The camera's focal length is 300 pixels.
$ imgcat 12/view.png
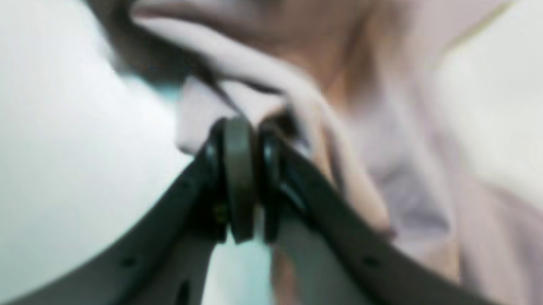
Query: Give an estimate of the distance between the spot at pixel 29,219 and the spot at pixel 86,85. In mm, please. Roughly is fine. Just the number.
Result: 81
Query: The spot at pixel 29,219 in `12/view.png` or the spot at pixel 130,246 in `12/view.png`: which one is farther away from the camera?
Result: spot at pixel 29,219 in `12/view.png`
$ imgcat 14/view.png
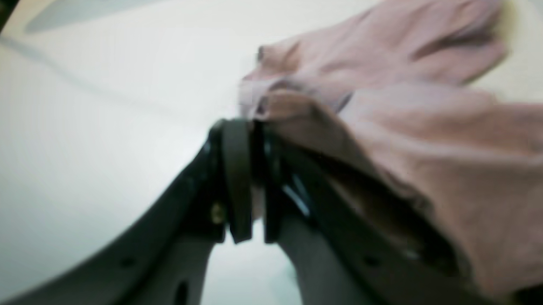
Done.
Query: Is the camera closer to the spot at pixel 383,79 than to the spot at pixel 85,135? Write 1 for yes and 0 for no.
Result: 1
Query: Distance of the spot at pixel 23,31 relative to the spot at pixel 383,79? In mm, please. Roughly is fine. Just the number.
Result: 694
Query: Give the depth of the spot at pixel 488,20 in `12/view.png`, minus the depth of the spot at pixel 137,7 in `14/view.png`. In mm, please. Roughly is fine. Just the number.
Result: -322
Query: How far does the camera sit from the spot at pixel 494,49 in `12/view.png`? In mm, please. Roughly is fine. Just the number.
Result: 185
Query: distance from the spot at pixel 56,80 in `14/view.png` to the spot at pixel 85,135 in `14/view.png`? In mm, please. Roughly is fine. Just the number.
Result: 158
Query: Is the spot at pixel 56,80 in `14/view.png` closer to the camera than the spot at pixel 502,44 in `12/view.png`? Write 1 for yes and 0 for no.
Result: 0
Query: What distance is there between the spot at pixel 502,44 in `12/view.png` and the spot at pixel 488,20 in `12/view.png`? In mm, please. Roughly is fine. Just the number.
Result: 17
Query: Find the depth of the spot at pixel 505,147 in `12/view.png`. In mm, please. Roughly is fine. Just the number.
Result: 176
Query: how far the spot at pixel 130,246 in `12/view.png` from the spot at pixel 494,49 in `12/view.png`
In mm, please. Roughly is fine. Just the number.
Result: 220
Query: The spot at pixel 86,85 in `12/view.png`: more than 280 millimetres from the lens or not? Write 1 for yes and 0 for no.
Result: 0
